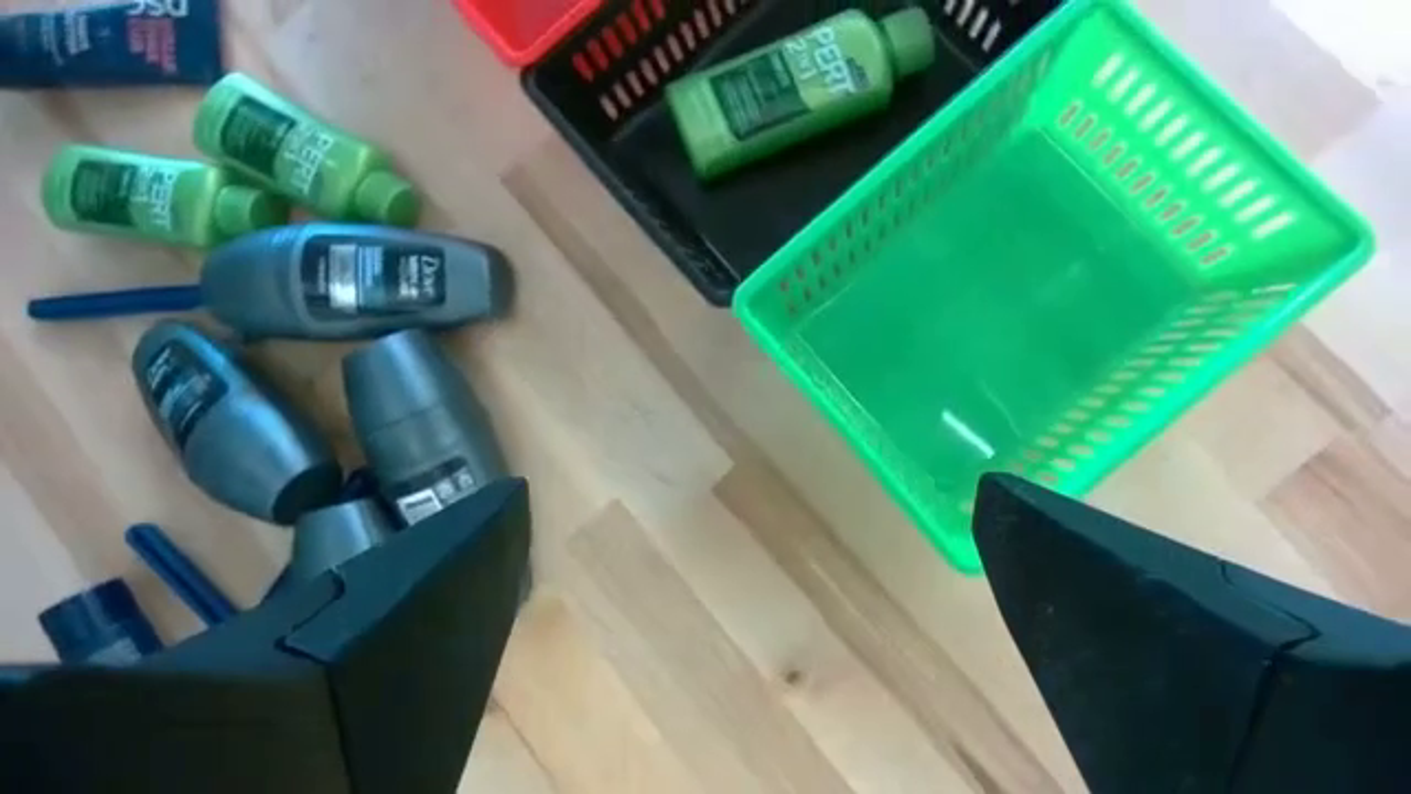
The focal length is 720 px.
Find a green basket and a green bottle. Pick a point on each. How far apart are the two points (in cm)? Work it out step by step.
Green basket: at (1090, 239), depth ≈ 26.3 cm
Green bottle: at (256, 133), depth ≈ 28.7 cm
Difference in the image plane ≈ 32.6 cm
Depth difference = 28.7 − 26.3 = 2.4 cm
Total distance = √(difference in the image plane² + depth difference²) = √(32.6² + 2.4²) = 32.7 cm
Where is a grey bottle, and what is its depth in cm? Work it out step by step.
Pixel: (252, 448)
Edges: (189, 474), (268, 386)
Apparent size = √((268 − 189)² + (474 − 386)²) = 118 px
Physical size ≈ 4.5 cm
Distance from the camera = focal length × physical size / apparent size = 720 × 4.5 / 118 = 27.5 cm
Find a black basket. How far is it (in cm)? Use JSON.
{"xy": [644, 43], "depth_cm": 26.8}
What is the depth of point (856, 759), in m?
0.262
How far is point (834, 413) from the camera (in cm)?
22.0
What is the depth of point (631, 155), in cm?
29.0
